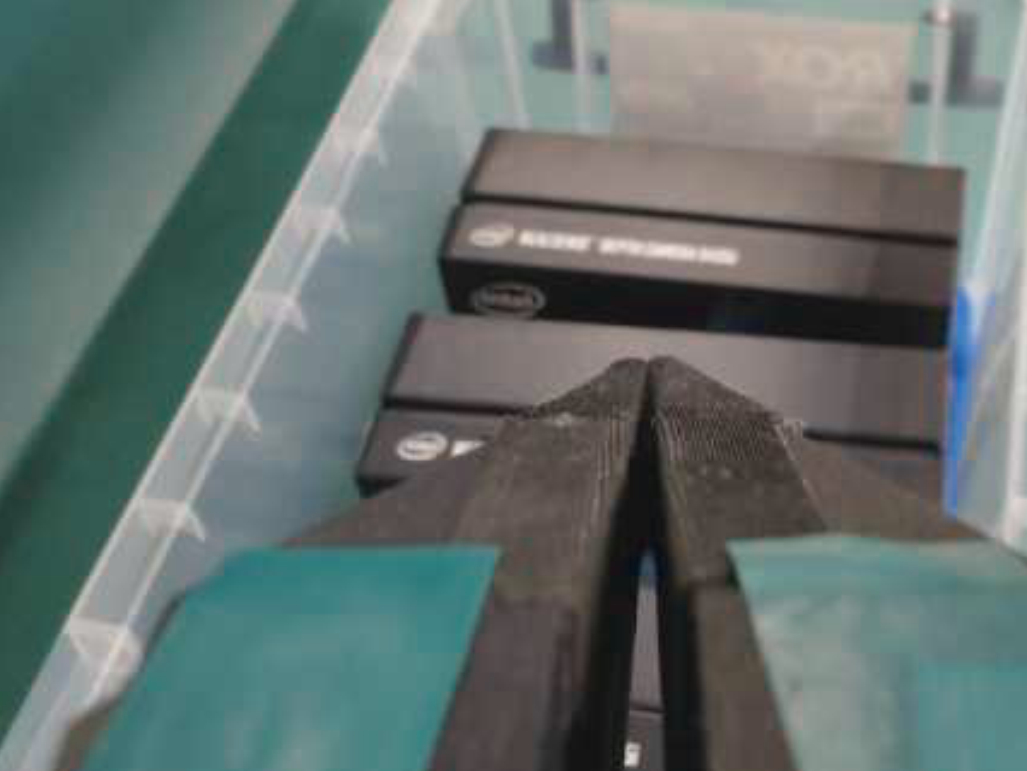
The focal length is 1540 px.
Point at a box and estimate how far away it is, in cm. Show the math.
Pixel: (512, 259)
Edge pixels: (441, 255), (954, 293)
Span in pixels = sqrt((954 - 441)^2 + (293 - 255)^2) = 514 px
True span ≈ 13.8 cm
Distance = focal length * true span / span in pixels = 1540 * 13.8 / 514 = 41.3 cm
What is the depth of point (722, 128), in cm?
48.5
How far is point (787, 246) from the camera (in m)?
0.417
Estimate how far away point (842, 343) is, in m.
0.393
